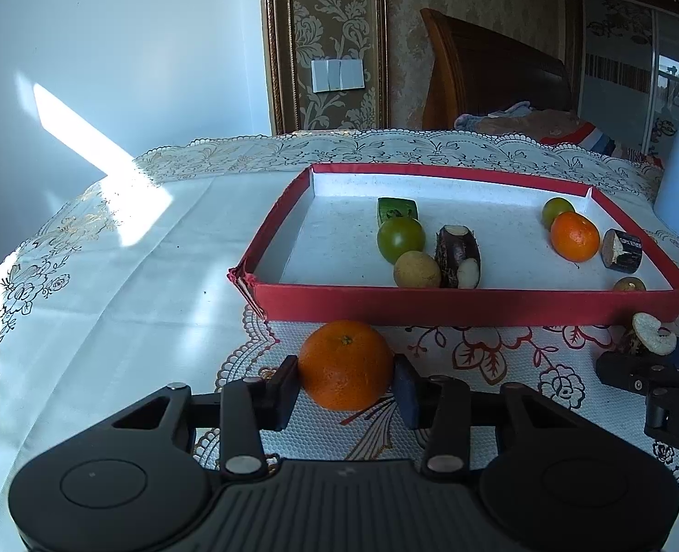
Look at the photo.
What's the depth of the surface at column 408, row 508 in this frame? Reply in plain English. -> Seen from the camera, the surface at column 408, row 508 lies at a depth of 4.7 cm.
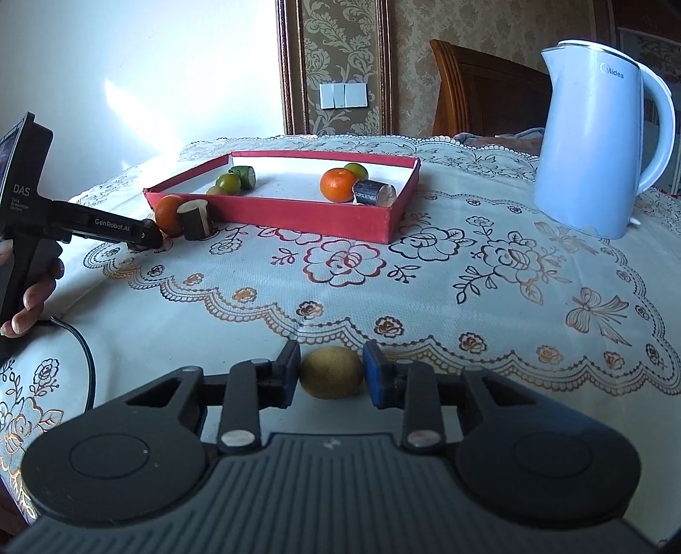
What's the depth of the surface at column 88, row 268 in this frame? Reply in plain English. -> Seen from the camera, the surface at column 88, row 268 lies at a depth of 27.0 cm.
